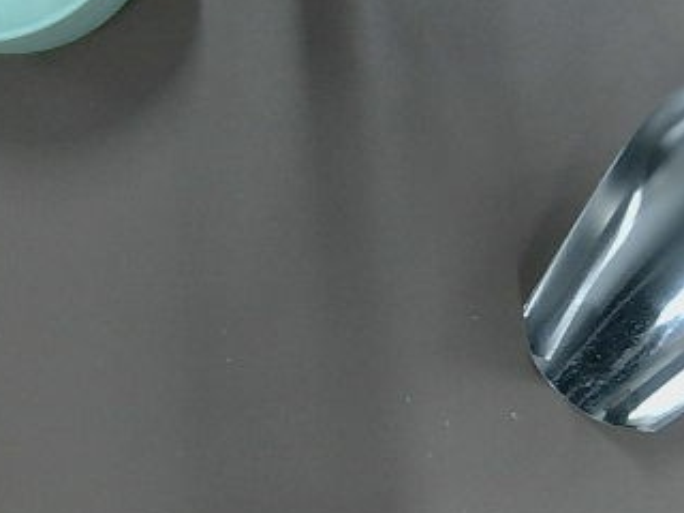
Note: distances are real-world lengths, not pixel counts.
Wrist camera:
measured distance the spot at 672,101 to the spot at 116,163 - 231 millimeters
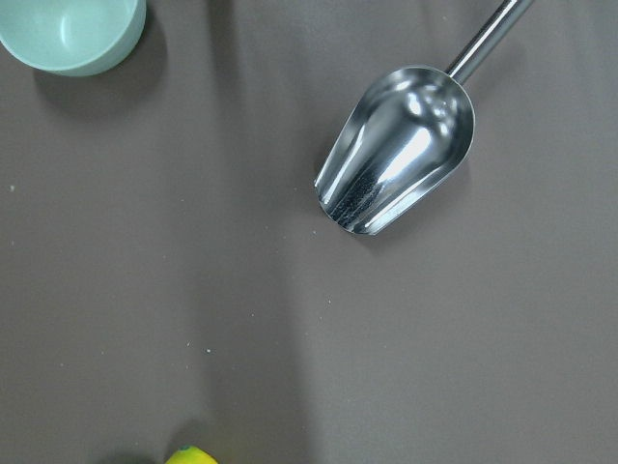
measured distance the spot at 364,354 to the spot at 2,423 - 345 millimeters
